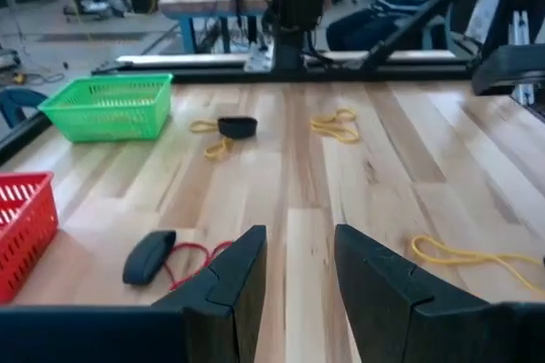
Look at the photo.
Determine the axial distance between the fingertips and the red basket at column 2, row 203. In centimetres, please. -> 18 centimetres
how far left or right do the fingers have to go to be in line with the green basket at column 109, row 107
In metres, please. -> left 0.22 metres
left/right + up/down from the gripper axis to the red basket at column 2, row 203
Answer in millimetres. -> left 268 millimetres and down 66 millimetres
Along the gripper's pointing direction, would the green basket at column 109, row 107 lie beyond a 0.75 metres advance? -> no
